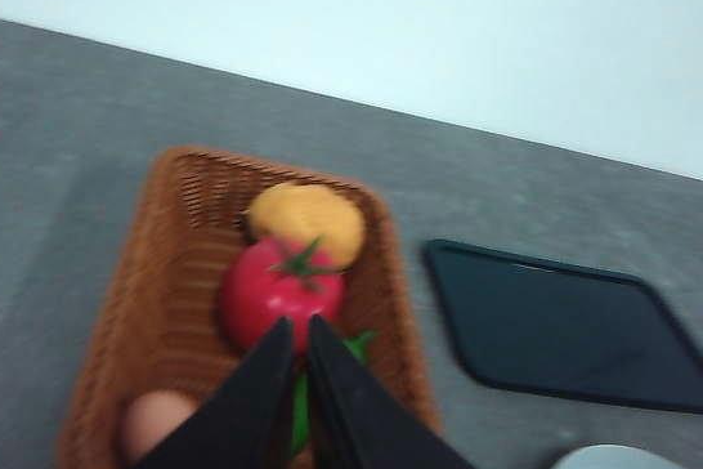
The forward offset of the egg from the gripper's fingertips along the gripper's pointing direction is 5.4 inches.
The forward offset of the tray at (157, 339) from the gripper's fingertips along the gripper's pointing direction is 8.5 inches.
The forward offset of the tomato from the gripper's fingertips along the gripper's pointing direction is 8.5 inches.
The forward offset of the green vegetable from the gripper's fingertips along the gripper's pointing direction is 9.2 inches.
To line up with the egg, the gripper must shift left.
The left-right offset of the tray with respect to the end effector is 3.7 inches left.
